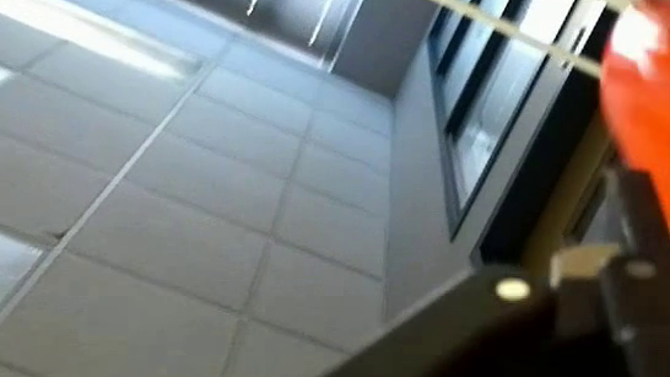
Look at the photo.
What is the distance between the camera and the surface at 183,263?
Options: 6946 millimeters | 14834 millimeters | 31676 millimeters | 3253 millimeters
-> 3253 millimeters
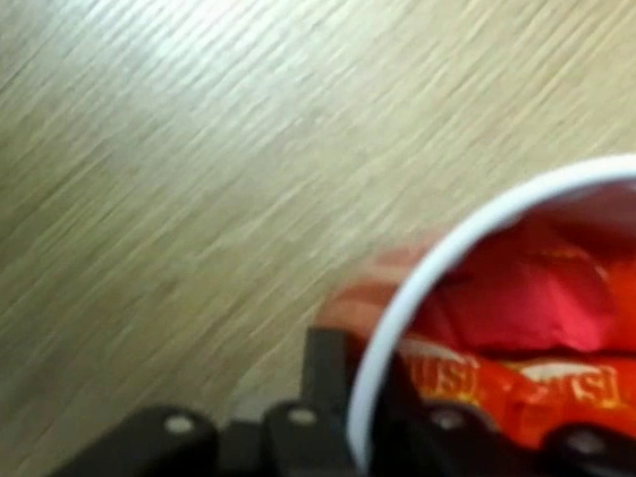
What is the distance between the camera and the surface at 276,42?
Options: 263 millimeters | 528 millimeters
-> 263 millimeters
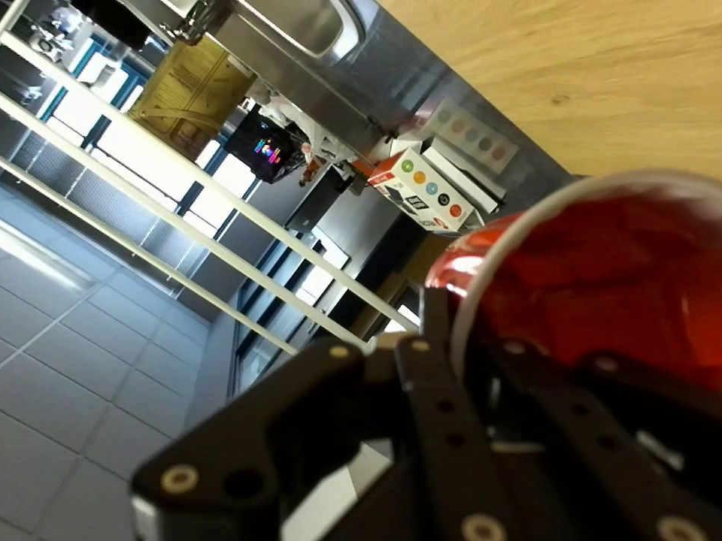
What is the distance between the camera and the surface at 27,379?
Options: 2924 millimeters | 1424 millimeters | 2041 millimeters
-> 2924 millimeters
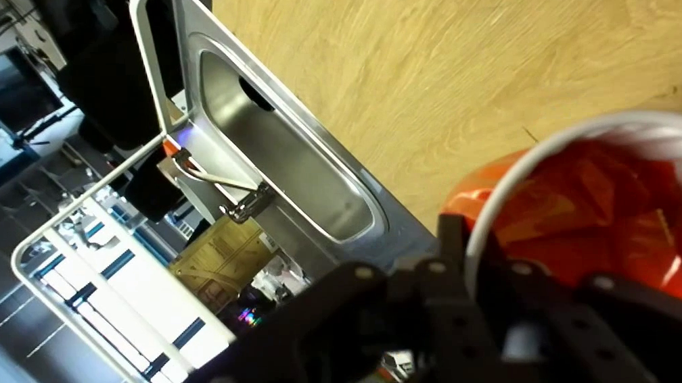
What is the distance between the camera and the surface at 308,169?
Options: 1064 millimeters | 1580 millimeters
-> 1064 millimeters
